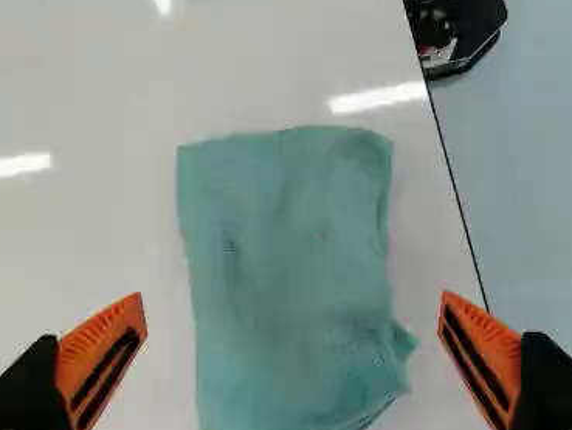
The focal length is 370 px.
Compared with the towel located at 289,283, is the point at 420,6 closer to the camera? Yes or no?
no

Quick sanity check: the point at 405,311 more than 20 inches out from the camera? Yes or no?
no

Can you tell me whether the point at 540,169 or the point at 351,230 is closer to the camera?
the point at 351,230

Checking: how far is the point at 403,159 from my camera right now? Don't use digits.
twelve inches

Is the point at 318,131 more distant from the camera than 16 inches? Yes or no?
no

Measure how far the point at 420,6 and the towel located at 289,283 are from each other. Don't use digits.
thirty-nine inches

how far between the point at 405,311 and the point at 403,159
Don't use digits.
five inches

